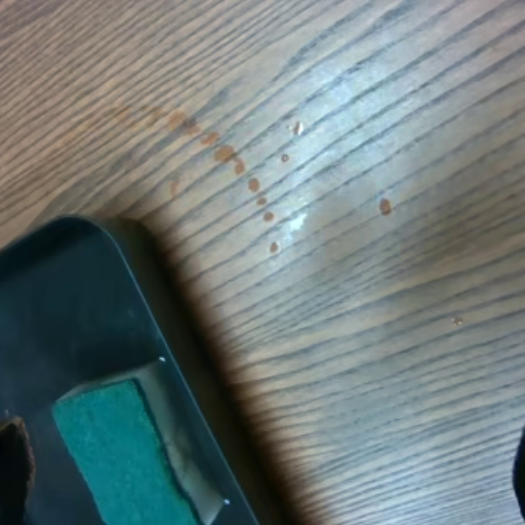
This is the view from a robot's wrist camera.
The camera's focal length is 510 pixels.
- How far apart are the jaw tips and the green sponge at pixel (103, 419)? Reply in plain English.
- Approximately 19.1cm.
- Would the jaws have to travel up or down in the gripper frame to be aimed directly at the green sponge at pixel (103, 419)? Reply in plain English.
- It's down in the gripper's frame.
